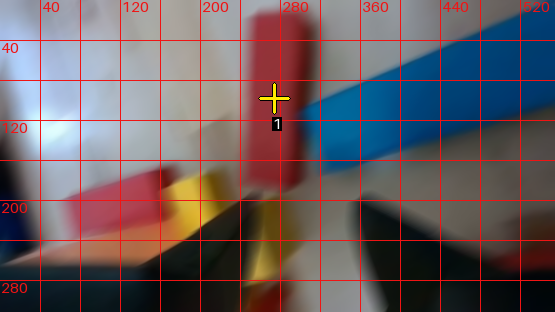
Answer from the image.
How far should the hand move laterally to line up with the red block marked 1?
Left 1.2 centimetres.
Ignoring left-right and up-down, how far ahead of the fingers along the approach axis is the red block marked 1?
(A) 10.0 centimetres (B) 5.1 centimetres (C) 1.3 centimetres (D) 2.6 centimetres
(D) 2.6 centimetres
